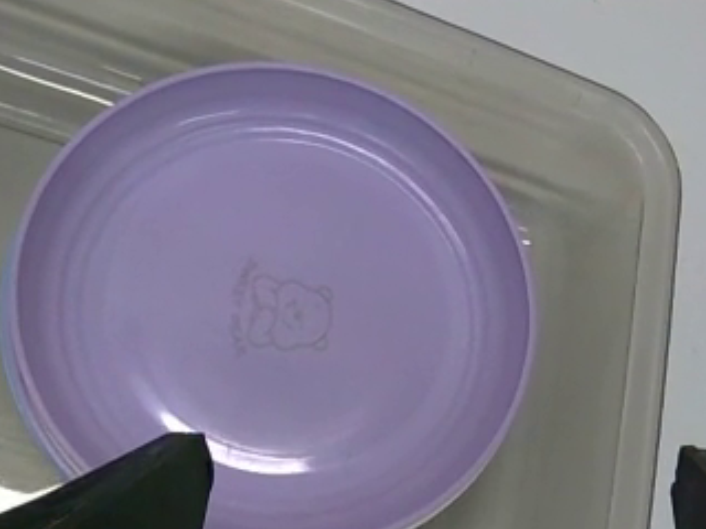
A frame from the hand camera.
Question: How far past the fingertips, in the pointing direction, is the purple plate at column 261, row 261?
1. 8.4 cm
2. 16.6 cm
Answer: 2

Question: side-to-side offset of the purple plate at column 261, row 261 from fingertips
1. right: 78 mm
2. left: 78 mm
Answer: 2

